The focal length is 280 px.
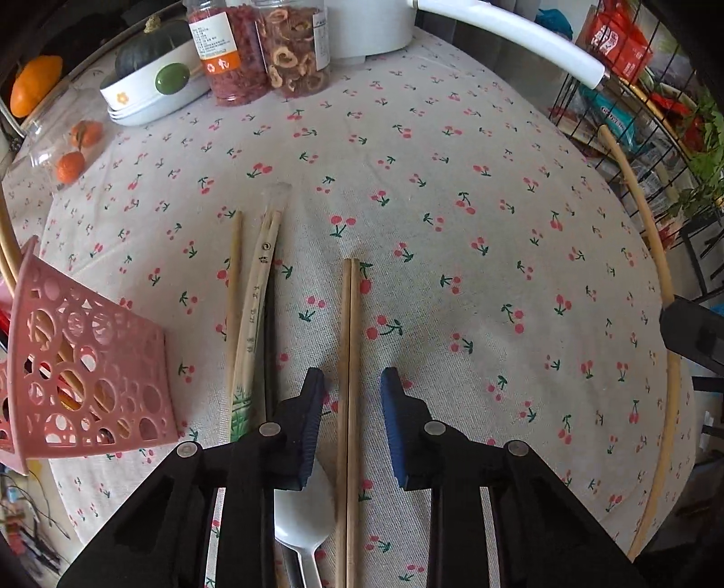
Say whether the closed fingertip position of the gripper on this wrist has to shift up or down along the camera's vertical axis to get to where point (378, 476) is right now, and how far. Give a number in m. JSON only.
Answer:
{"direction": "down", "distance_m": 0.045}

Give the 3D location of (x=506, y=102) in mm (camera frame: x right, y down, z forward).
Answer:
(162, -215, 203)

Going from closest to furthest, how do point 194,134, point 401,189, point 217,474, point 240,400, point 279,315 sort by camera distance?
point 217,474 → point 240,400 → point 279,315 → point 401,189 → point 194,134

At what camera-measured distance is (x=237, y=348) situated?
12.2cm

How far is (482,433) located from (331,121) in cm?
23.1

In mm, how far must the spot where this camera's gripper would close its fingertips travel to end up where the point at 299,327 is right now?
36

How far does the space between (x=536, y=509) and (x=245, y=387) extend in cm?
11.9

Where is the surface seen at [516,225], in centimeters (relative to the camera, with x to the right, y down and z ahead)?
(10.6, -5.2, 15.4)

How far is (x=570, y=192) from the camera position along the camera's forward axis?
0.543ft

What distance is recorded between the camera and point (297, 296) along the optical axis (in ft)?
0.459

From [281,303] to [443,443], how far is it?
0.102 m

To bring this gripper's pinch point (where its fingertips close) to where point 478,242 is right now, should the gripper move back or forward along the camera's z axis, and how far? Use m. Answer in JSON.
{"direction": "forward", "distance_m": 0.019}

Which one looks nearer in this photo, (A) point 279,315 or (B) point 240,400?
(B) point 240,400

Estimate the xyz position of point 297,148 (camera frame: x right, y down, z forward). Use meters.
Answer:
(-0.040, -0.111, 0.171)

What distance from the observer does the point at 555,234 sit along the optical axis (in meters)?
0.153

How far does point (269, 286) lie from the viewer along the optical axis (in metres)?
0.142

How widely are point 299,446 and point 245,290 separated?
0.301ft

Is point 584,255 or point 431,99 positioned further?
point 431,99

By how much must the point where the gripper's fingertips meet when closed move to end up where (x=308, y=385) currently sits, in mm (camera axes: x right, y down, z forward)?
(-18, -2, -21)

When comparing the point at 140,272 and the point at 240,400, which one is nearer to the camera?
the point at 240,400

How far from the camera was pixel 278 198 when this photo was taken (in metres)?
0.158

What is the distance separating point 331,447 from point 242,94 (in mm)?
281

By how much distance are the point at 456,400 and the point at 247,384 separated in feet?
0.324

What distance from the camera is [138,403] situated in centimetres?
9.4

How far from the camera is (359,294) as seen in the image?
0.140 meters

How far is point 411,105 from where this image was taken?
0.624 ft

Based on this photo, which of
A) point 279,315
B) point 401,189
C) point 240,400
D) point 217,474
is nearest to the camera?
point 217,474
